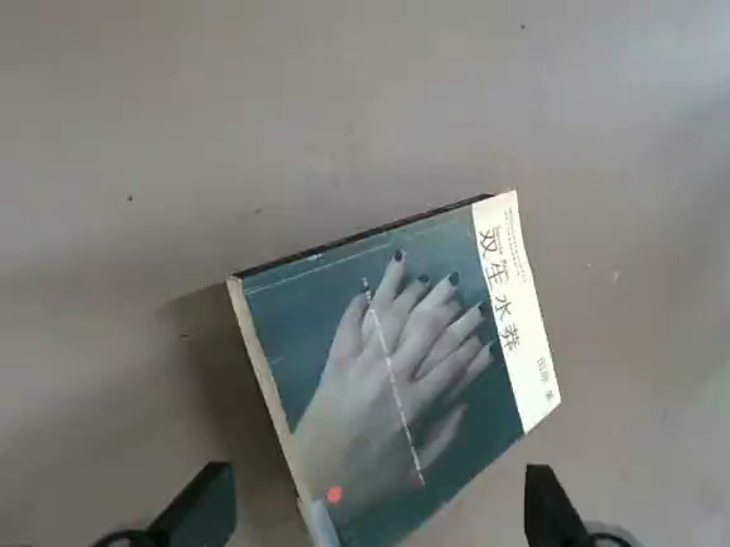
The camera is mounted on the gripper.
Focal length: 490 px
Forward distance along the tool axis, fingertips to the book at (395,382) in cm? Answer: 11.2
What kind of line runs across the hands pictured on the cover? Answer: A thin, pale, broken line runs across the hands.
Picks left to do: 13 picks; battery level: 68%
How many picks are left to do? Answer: 13 picks
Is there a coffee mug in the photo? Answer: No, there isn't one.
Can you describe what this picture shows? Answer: A book with pale hands on a teal cover and a white strip of Chinese characters sits on a plain greyish surface, with the dark tips of a gripper at the bottom edge.
